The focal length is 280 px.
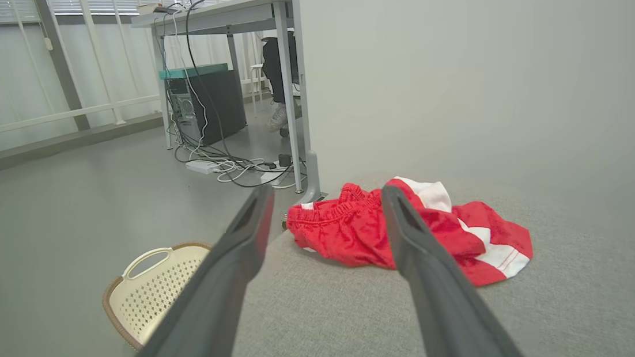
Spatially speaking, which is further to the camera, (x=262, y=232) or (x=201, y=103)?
(x=201, y=103)

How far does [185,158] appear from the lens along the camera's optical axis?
6.055ft

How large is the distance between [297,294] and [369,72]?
2.252 feet

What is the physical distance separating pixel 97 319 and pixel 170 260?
0.289 meters

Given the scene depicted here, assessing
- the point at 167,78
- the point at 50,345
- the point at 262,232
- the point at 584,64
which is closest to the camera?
the point at 262,232

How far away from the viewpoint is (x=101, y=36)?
227.0cm

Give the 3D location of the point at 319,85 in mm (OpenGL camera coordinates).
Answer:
(9, 303, -916)

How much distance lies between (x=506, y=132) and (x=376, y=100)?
1.155 ft

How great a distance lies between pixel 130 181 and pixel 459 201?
1.734m

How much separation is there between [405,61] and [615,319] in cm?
67.6

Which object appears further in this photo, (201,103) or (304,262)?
(201,103)

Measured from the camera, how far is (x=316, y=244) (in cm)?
32.0

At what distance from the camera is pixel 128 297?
0.701 metres

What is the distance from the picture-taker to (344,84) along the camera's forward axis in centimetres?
86.1

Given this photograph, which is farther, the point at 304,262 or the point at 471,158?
the point at 471,158

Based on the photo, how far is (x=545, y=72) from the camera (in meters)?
0.566

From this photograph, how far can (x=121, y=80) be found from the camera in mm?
2467

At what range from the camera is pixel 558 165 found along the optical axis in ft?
2.023

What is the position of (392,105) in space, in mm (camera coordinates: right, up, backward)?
(217, 212, -799)

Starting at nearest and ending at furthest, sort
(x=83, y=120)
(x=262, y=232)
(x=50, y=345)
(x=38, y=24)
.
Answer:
(x=262, y=232)
(x=50, y=345)
(x=38, y=24)
(x=83, y=120)

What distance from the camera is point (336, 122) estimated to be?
936 millimetres

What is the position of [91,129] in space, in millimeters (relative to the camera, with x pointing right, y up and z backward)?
(-1887, 409, -2427)

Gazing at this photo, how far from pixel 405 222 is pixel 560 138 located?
74.2 cm
